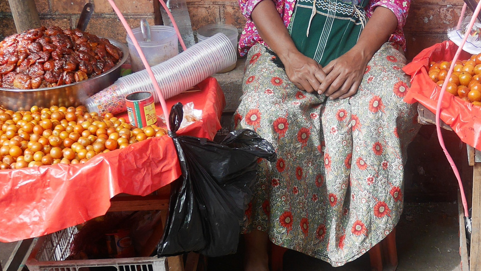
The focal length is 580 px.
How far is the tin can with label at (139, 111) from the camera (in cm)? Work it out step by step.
Edges: (137, 91), (144, 127)
Real span ≈ 12.1 cm
Span in pixels = √((144 - 137)² + (127 - 91)²) = 37 px
Depth = focal length × real span / span in pixels = 580 × 12.1 / 37 = 189.7 cm
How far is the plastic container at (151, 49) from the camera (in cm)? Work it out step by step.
Edges: (129, 53), (179, 43)
Real span ≈ 21.6 cm
Span in pixels = √((179 - 129)² + (53 - 43)²) = 51 px
Depth = focal length × real span / span in pixels = 580 × 21.6 / 51 = 245.6 cm
